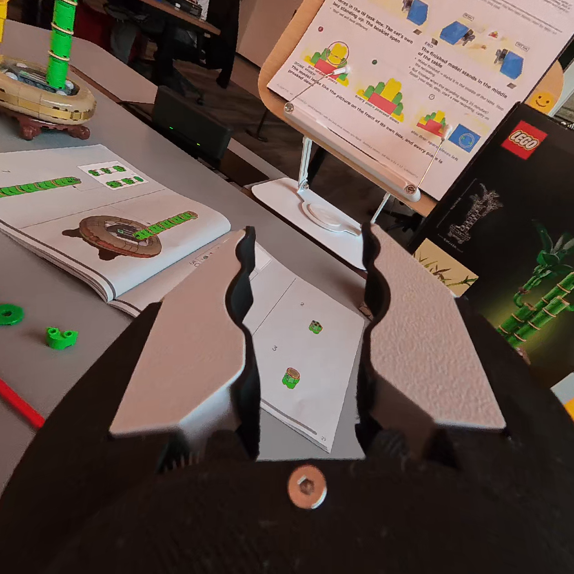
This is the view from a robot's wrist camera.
- Am I right that pixel (266, 410) is closer to the camera than pixel (72, 498), or not?
= no
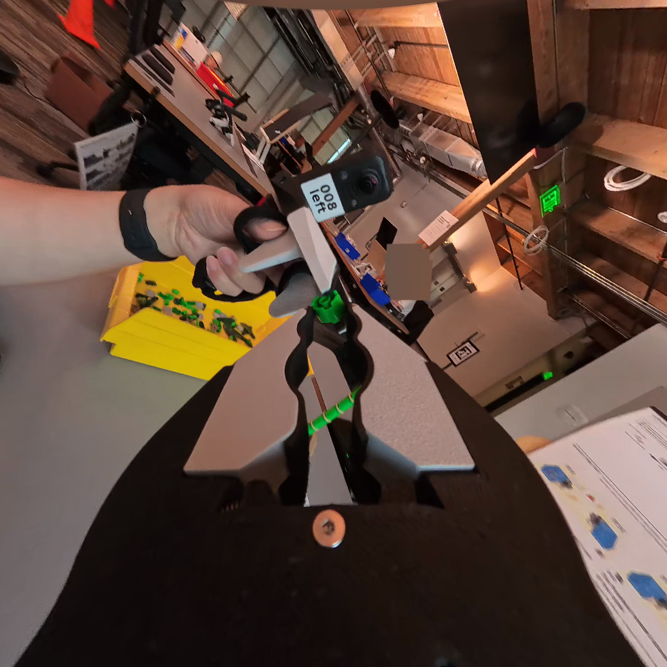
- Am I right that pixel (356, 425) is closer to the camera than pixel (219, 276), or not?
= yes
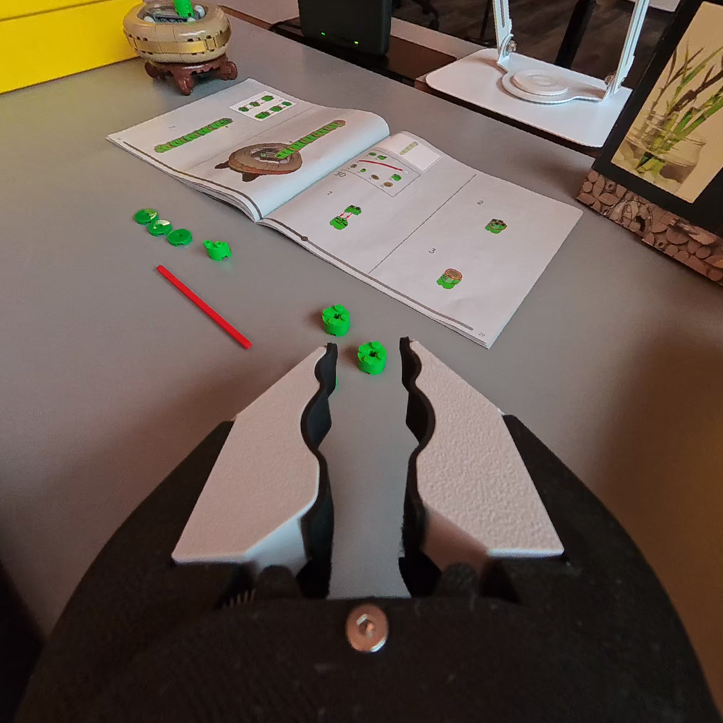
- Am I right that pixel (660, 162) is closer to the camera than pixel (604, 429), or not?
= no
